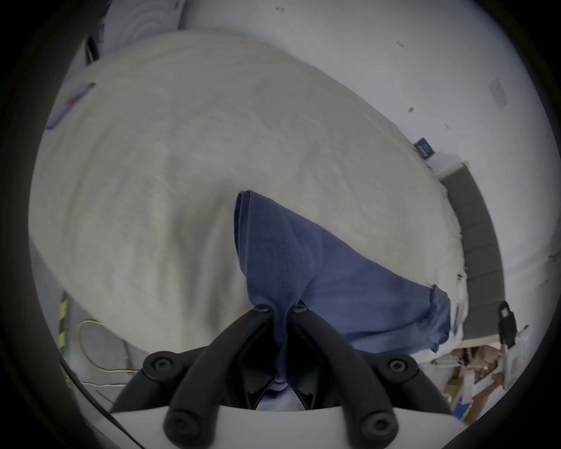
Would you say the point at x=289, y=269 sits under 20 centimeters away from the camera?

Yes.

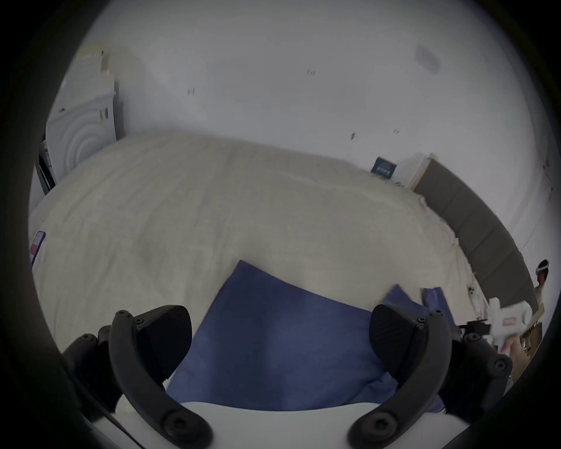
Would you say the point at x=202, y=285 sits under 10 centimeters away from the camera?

No.

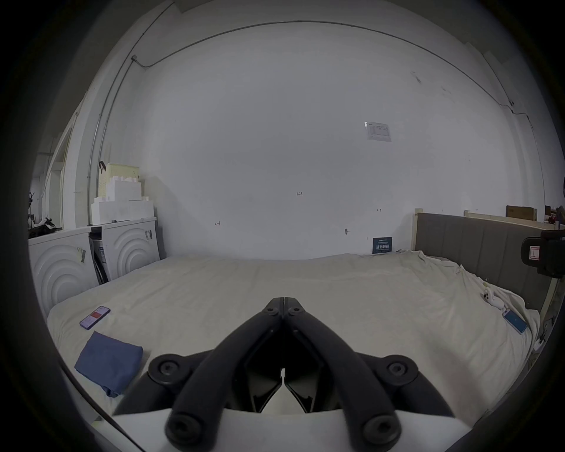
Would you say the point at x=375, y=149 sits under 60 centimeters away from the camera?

No.

